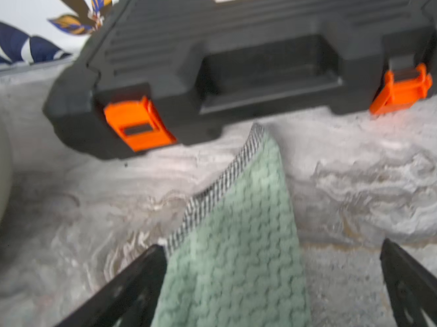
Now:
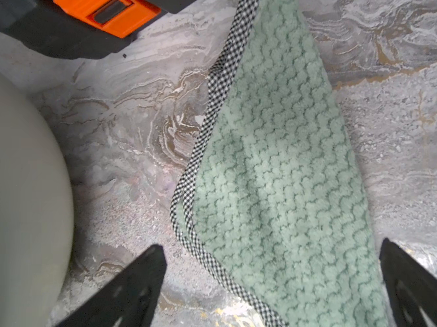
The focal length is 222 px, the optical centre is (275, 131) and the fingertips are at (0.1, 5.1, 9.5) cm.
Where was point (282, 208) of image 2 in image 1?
out of view
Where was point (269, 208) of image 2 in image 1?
out of view
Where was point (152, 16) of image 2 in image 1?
[168, 143]
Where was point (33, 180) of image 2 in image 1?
out of view
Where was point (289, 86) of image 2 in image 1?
[260, 231]
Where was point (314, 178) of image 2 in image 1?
out of view
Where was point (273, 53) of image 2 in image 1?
[253, 197]
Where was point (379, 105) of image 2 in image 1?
[343, 276]
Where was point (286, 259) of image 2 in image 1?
out of view
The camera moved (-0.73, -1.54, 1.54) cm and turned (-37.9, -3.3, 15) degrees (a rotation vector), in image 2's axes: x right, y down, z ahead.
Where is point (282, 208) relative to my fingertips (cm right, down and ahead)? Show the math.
In image 1: out of view, so can't triangulate
Depth ~ 15.2 cm
Right of the camera ~ 0.5 cm
Down from the camera ~ 5.0 cm
Offset = (right, down, depth) - fingertips = (0.5, 5.0, 15.2) - (0.1, 5.1, 9.5) = (0.4, -0.1, 5.7) cm
Between the fingers? no
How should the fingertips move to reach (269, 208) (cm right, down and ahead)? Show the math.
In image 1: out of view, so can't triangulate
Depth ~ 15.6 cm
Right of the camera ~ -0.4 cm
Down from the camera ~ 5.1 cm
Offset = (right, down, depth) - fingertips = (-0.4, 5.1, 15.6) - (0.1, 5.1, 9.5) = (-0.5, 0.0, 6.1) cm
Between the fingers? no
